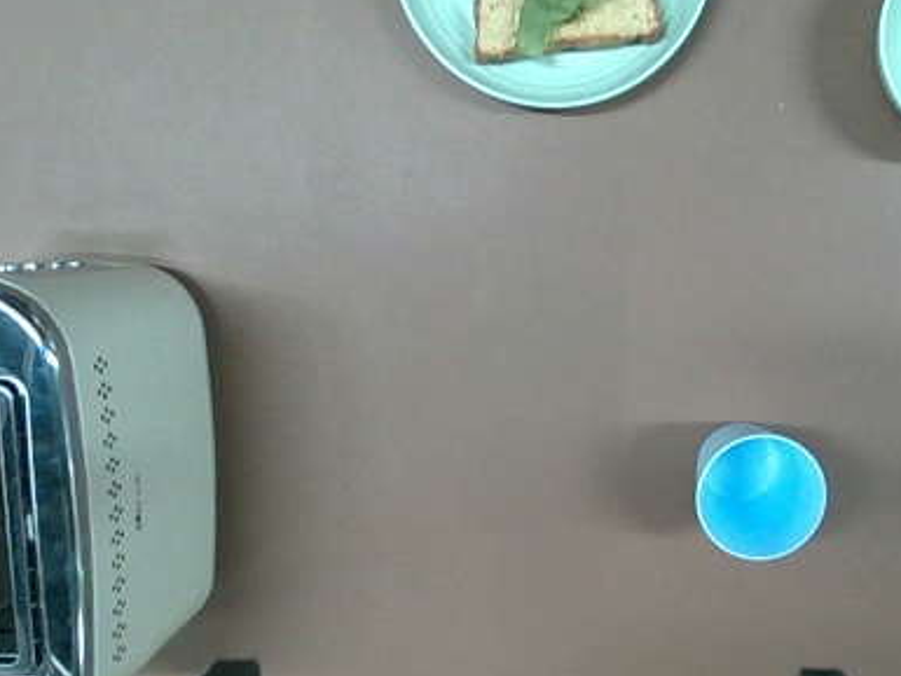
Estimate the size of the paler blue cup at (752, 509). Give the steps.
Actual size ≈ 8.2 cm
Opposite edges: (738, 554), (777, 436)
Apparent size = √((777 - 738)² + (554 - 436)²) = 124 px
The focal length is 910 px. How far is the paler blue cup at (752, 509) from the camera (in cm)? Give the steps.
Distance = focal length · actual size / apparent size = 910 · 8.2 / 124 = 60.2 cm
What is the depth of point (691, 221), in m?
0.593
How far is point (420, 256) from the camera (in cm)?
59.8
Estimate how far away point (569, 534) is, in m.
0.627
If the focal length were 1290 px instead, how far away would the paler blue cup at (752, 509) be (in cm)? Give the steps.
Distance = focal length · actual size / apparent size = 1290 · 8.2 / 124 = 85.3 cm
